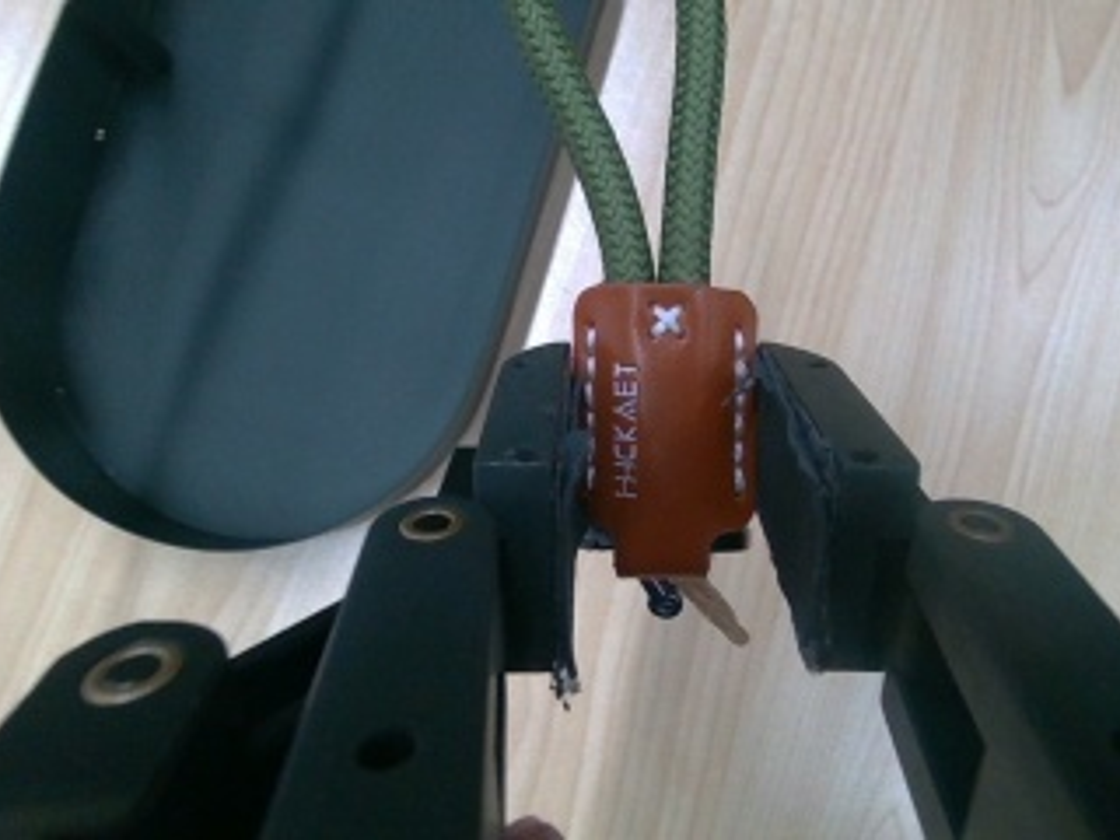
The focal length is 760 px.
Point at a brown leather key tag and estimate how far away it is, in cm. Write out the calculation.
Location: (663, 337)
Edge pixels: (665, 285), (665, 575)
Apparent size = 575 - 285 = 290 px
Real size ≈ 3.7 cm
Distance from the camera = focal length * real size / apparent size = 760 * 3.7 / 290 = 9.7 cm
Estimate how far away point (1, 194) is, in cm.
22.3
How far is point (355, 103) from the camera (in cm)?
25.9
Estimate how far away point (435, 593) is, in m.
0.066
